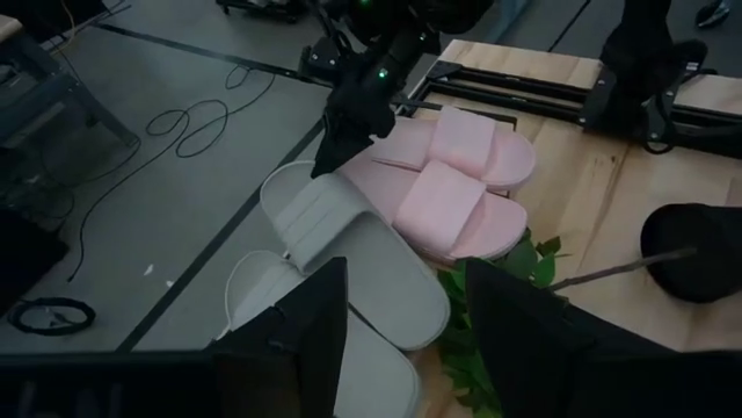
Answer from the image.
- hmm, the plant... left of my hand or right?
(A) left (B) right
- (B)
- Q: how far are the fingertips from the resting grey slide seen at (328, 224)?
(A) 299 millimeters (B) 561 millimeters
- (A)
- how much to nudge the hand left or right for the strap seen at (446, 193)
(A) right 70 millimeters (B) left 70 millimeters
- (A)
- How far does the TCP still need to travel forward to reach the level of the plant?
(A) 245 millimeters (B) 137 millimeters (C) 76 millimeters
- (A)
- Ignoring left-right and up-down, how far ahead of the fingers along the gripper's axis is the strap seen at (446, 193)?
(A) 974 millimeters (B) 304 millimeters (C) 544 millimeters (D) 1742 millimeters
- (B)
